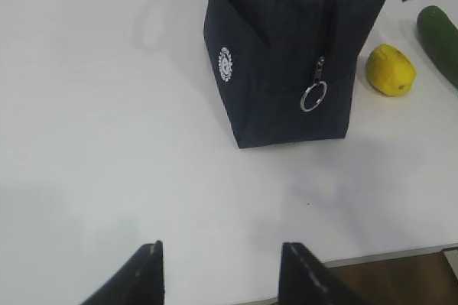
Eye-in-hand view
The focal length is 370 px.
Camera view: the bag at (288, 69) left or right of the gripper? right
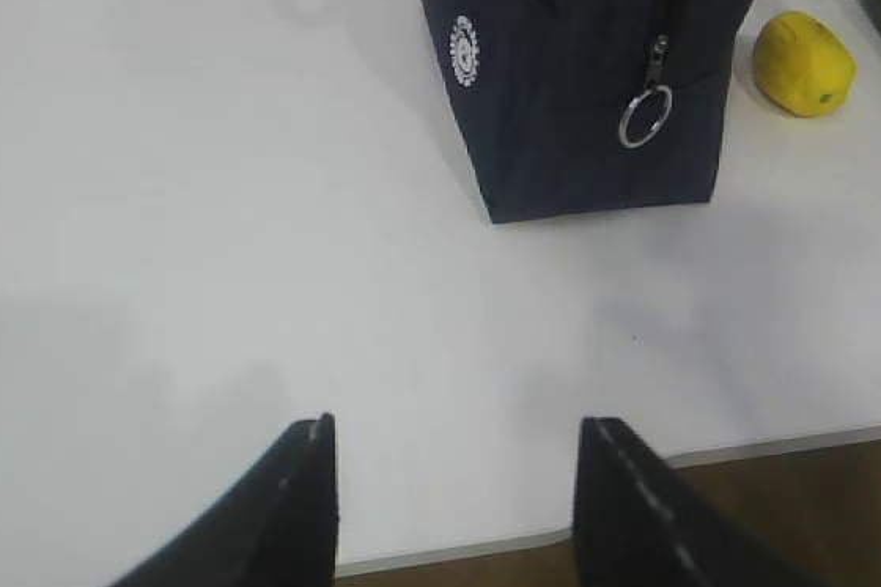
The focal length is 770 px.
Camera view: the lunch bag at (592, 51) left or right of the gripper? right
